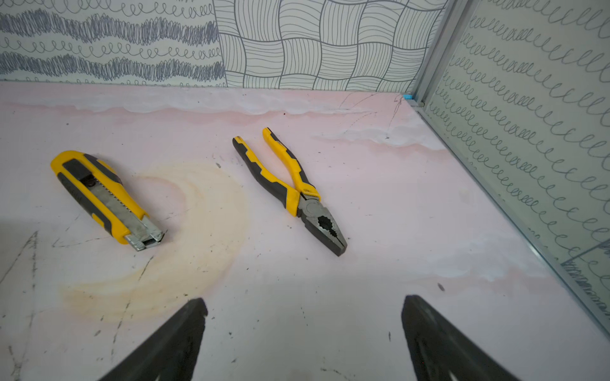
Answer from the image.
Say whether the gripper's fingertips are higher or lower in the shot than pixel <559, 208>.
lower
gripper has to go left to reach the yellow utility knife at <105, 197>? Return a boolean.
true
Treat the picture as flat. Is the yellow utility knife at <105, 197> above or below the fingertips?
above
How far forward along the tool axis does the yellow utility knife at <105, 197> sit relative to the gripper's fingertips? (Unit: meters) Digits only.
0.103
